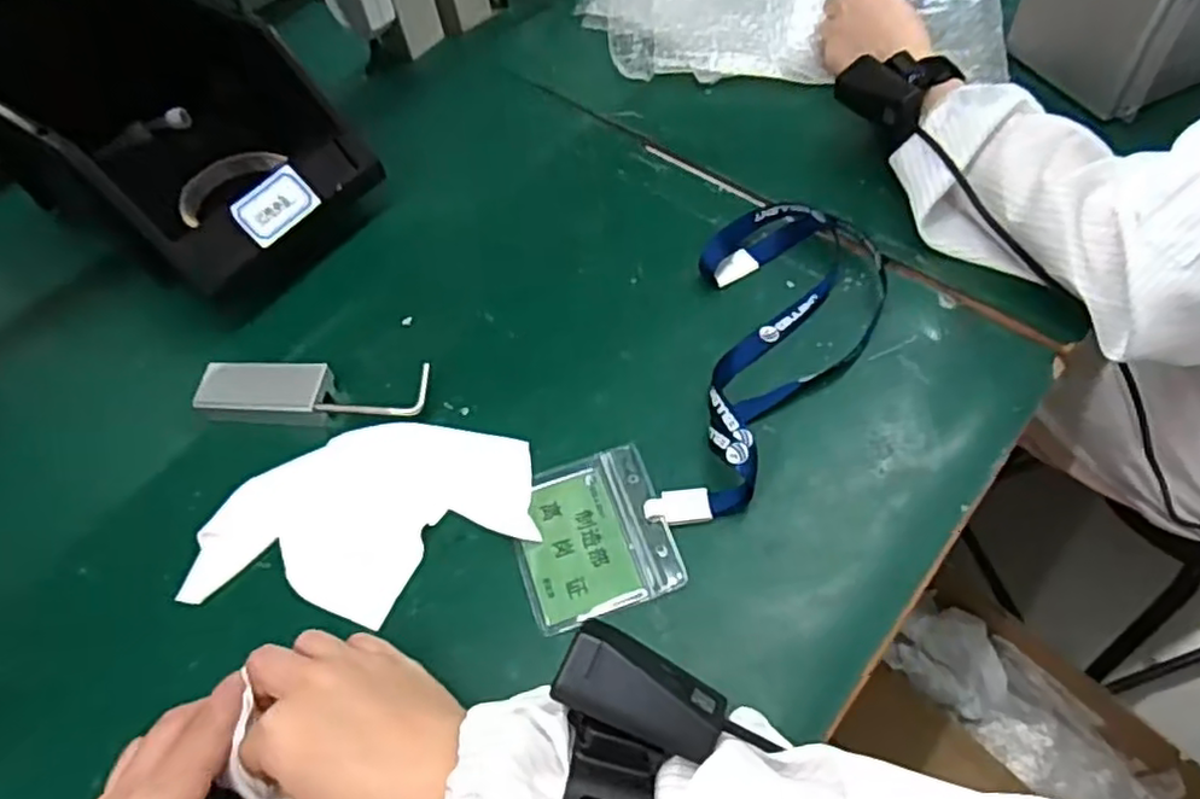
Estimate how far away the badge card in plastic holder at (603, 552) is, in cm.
43.7
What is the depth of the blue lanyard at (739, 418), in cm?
48.3
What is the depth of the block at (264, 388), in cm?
48.6
